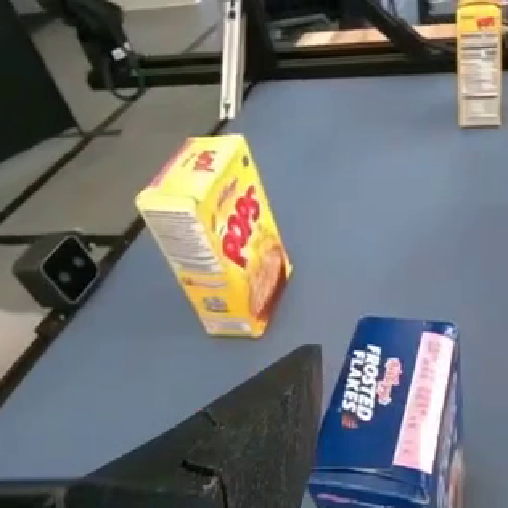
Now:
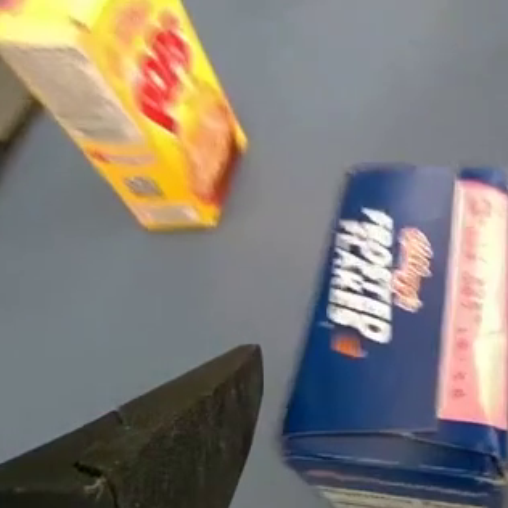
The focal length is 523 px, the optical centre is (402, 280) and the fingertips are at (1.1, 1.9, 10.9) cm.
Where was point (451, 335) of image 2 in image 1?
[406, 420]
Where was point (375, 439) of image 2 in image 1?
[357, 474]
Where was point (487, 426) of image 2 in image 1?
[421, 471]
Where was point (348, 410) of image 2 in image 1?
[344, 456]
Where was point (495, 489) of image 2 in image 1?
out of view
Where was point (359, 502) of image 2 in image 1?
out of view
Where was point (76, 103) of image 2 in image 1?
[183, 248]
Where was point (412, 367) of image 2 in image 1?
[382, 435]
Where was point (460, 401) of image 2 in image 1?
[407, 455]
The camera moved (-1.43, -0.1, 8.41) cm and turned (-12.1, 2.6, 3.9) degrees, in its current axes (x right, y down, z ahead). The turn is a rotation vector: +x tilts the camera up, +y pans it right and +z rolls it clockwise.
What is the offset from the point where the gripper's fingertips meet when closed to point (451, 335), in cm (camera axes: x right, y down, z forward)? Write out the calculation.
Same point in image 1: (406, 420)
Lens distortion: small
Corrected for the turn = (406, 420) rotated by (12.1, -2.6, -3.9) degrees = (388, 307)
Disparity in x = 388 - 451 = -63 px
Pixels from centre = 388 - 402 = -14 px
Depth = (focal length * move right - pixels from centre * move ahead) / disparity = (523 * (-1.43) - (-14) * 8.41) / (-63) = (-747.89 - (-117.74)) / (-63) = -630.15 / (-63) = 10.0 cm
Right of the camera = (x - centre x) * depth / focal length = (451 - 402) * 10.0 / 523 = 0.9 cm
Down from the camera = (y - centre y) * depth / focal length = (335 - 280) * 10.0 / 523 = 1.1 cm
From the fingertips = (right, down, depth) - fingertips = (0.9, 1.1, 10.0) - (1.1, 1.9, 10.9) = (-0.2, -0.8, -0.9) cm
Between the fingers? maybe
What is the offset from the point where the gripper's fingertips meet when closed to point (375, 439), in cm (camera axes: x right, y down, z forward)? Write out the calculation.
Same point in image 1: (357, 474)
Lens distortion: small
Corrected for the turn = (357, 474) rotated by (12.1, -2.6, -3.9) degrees = (345, 360)
Disparity in y = 360 - 439 = -79 px
Pixels from centre = 360 - 280 = 80 px
Depth = (focal length * move down - pixels from centre * move ahead) / disparity = (523 * (-0.1) - 80 * 8.41) / (-79) = (-52.3 - 672.8) / (-79) = -725.1 / (-79) = 9.2 cm
Right of the camera = (x - centre x) * depth / focal length = (375 - 402) * 9.2 / 523 = -0.5 cm
Down from the camera = (y - centre y) * depth / focal length = (439 - 280) * 9.2 / 523 = 2.8 cm
From the fingertips = (right, down, depth) - fingertips = (-0.5, 2.8, 9.2) - (1.1, 1.9, 10.9) = (-1.6, 0.9, -1.7) cm
Between the fingers? yes
